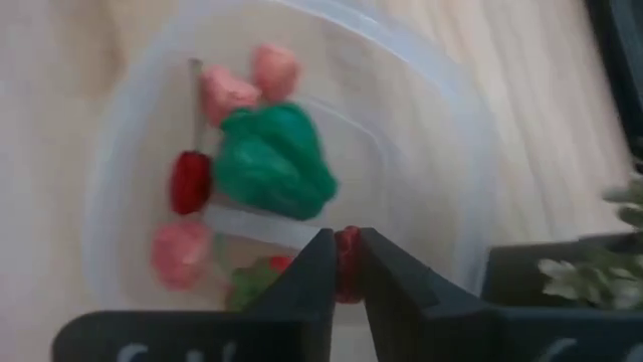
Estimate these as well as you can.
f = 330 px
fingertips → the red strawberry at column 191, row 181:
7.8 cm
